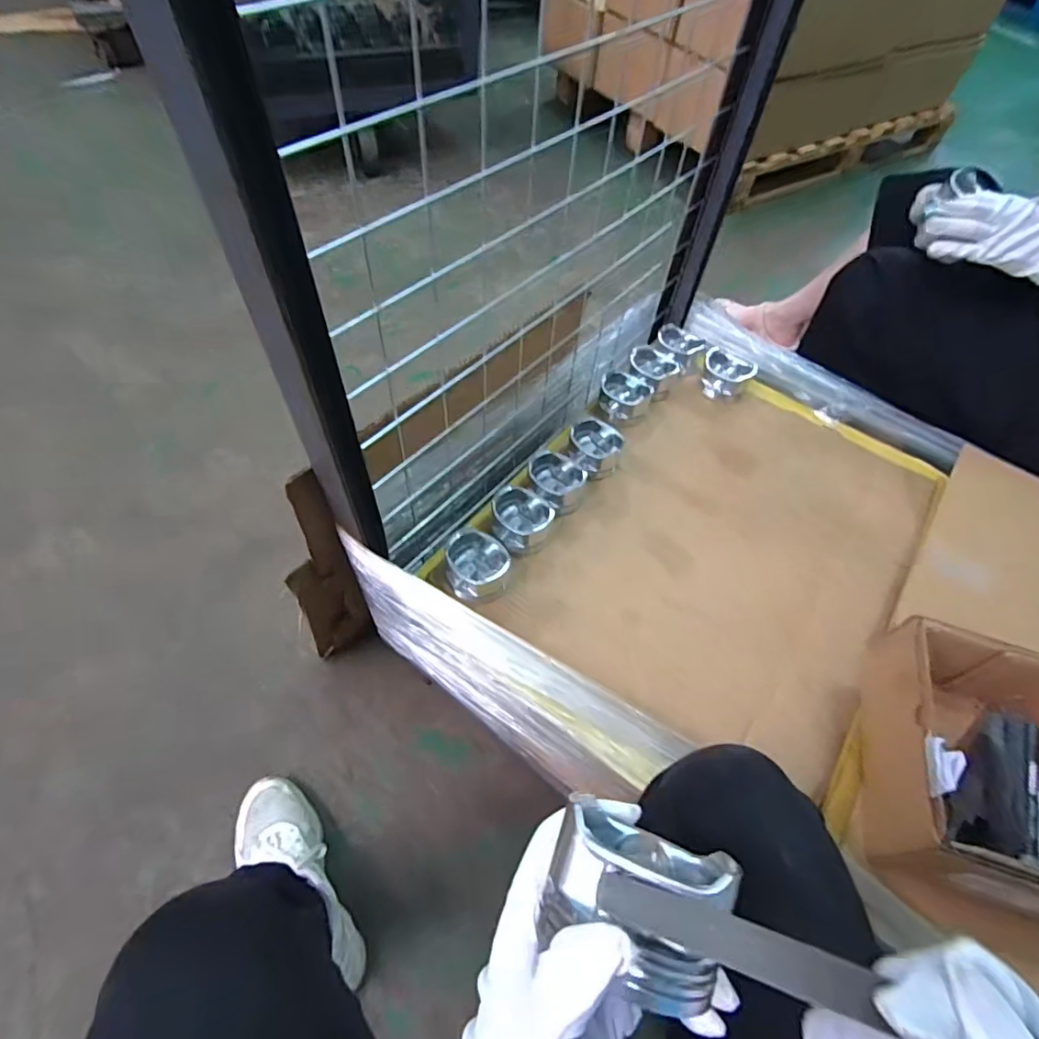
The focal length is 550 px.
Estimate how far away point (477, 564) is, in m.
0.632
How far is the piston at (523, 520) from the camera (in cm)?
69.1
